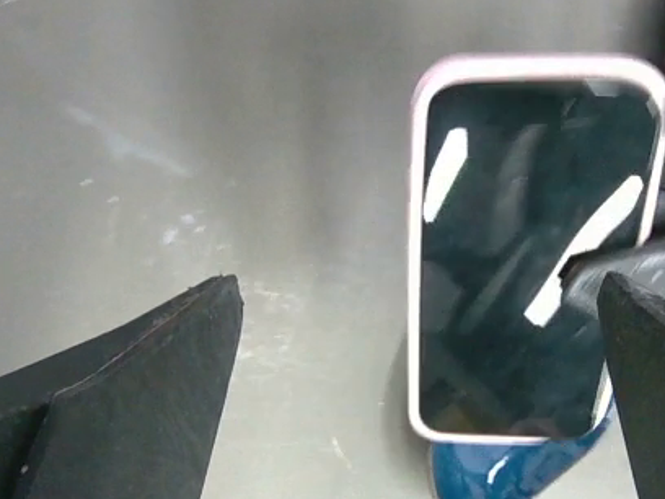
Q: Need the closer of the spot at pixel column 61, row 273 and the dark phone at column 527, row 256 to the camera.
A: The dark phone at column 527, row 256
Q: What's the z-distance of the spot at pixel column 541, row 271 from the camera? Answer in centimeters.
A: ~20.6 cm
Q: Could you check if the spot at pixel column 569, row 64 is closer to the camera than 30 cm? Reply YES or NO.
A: YES
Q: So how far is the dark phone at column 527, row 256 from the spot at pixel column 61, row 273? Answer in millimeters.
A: ~183 mm
